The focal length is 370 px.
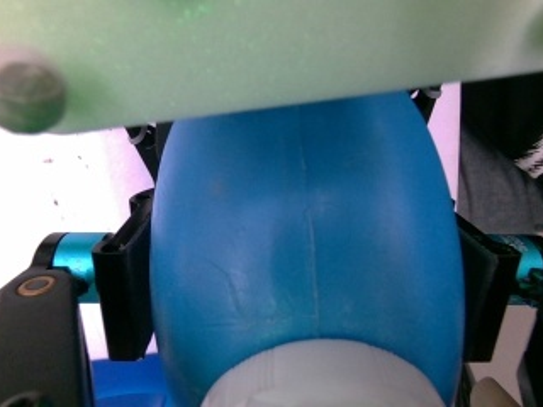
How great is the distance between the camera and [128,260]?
0.077 metres

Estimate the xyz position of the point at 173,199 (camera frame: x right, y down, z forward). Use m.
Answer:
(-0.018, -0.001, 0.069)

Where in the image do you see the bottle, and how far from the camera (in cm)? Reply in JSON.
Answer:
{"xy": [306, 255], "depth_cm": 6.3}

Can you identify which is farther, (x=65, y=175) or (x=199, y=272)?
(x=65, y=175)

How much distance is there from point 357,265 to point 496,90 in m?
0.323

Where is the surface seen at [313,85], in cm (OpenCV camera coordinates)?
(0.5, -1.4, 4.3)

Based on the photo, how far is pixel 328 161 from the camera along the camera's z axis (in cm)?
6.5

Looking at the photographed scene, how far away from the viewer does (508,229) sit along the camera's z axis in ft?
1.330

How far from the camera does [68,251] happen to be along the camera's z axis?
81mm

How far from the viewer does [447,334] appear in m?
0.066

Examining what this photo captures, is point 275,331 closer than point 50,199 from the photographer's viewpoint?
Yes

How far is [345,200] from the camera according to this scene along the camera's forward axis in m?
0.064

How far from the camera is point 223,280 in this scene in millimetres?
63

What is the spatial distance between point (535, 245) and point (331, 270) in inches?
2.19

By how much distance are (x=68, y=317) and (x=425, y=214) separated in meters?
0.064

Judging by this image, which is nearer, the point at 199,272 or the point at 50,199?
the point at 199,272

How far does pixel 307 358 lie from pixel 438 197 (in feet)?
0.123

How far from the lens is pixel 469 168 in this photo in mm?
378
